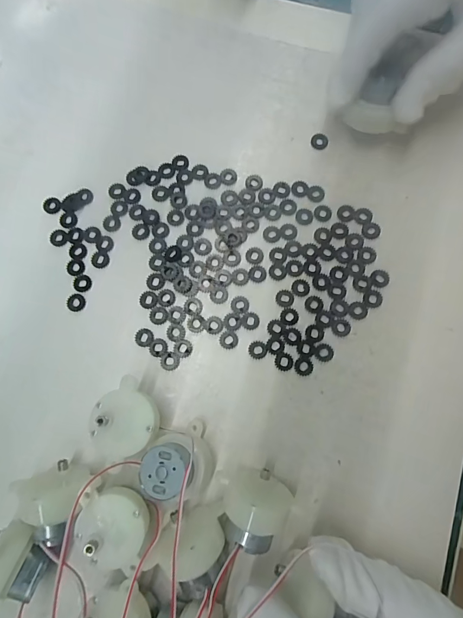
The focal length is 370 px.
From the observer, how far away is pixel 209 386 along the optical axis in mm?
209

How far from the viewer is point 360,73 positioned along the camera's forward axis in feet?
0.68

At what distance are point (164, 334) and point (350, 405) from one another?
4.39 inches

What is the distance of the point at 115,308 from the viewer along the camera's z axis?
219 mm

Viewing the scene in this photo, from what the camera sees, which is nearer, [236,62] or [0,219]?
[0,219]

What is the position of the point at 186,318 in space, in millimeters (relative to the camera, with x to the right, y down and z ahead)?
(-26, 6, 217)

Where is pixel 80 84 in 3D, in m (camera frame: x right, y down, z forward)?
(-0.101, -0.150, 0.249)

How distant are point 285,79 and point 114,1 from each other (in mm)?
136

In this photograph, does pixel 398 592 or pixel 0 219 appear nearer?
pixel 398 592

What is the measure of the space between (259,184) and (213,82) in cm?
8.5

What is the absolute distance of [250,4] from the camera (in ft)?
0.86

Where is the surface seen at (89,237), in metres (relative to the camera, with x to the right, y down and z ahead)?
(-0.087, -0.044, 0.228)

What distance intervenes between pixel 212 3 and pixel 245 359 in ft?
0.83

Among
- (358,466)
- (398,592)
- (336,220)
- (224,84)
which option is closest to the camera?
(398,592)

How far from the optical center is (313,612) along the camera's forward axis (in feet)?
0.53

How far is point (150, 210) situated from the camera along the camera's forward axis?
0.23 meters

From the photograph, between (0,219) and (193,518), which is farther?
(0,219)

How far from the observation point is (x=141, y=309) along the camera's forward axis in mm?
218

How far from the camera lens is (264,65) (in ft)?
0.83

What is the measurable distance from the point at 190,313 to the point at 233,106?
144 mm

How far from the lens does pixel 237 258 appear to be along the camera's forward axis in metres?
0.22

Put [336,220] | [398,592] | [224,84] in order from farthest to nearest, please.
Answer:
[224,84] → [336,220] → [398,592]

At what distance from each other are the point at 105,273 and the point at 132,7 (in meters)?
0.20
